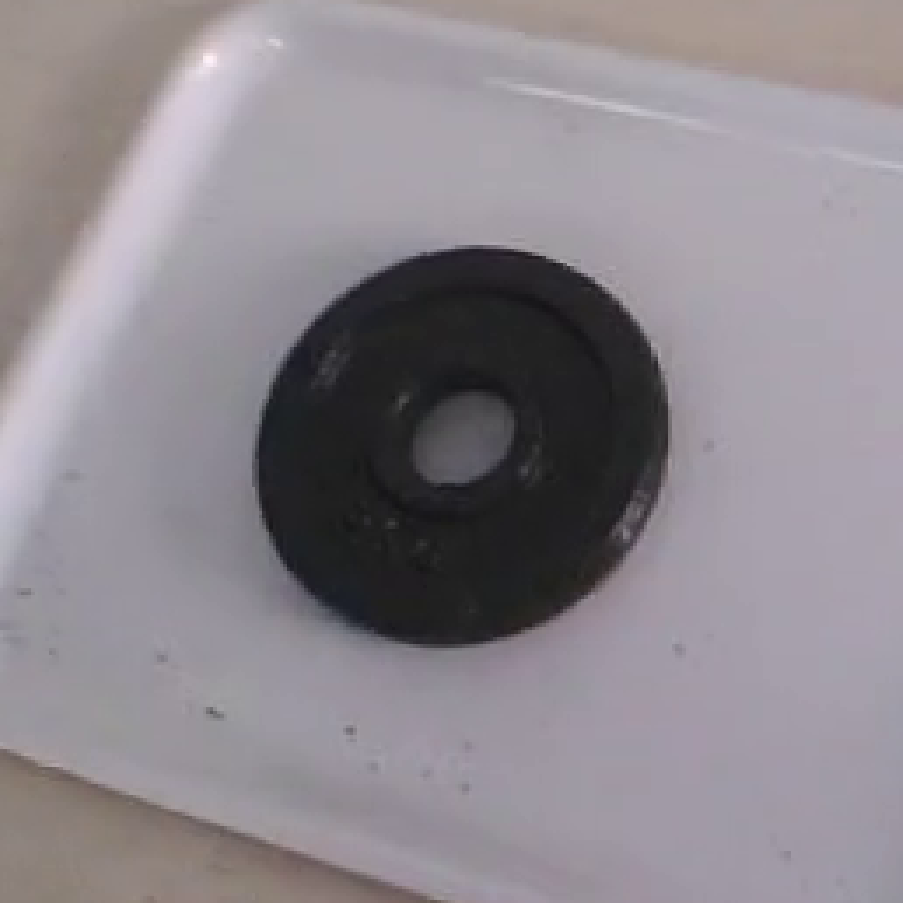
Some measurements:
If a gripper can open just wide enough to grasp the round black iron plate at pixel (421, 558), can it open wide enough to grasp the white tray at pixel (796, 775)? Answer: No
Which would hide a smaller part of the camera image when carried close to the lens, the white tray at pixel (796, 775) or the round black iron plate at pixel (421, 558)? Answer: The round black iron plate
